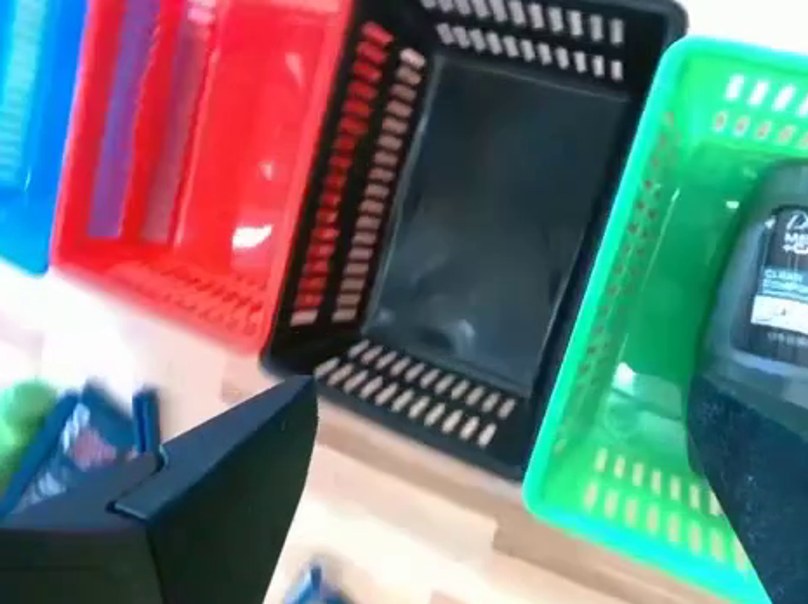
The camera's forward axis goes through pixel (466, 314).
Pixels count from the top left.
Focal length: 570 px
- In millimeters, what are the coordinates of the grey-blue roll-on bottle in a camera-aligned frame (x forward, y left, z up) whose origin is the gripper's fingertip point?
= (63, -88, 14)
